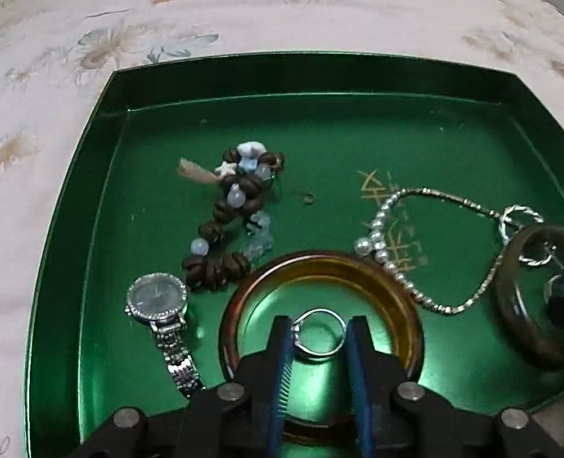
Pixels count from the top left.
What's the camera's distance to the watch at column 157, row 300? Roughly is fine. From where the picture was taken, the watch at column 157, row 300 is about 5in away.
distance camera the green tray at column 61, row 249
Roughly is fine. The depth of the green tray at column 61, row 249 is 5in.
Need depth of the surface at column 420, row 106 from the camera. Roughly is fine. The camera is separated from the surface at column 420, row 106 by 9in.
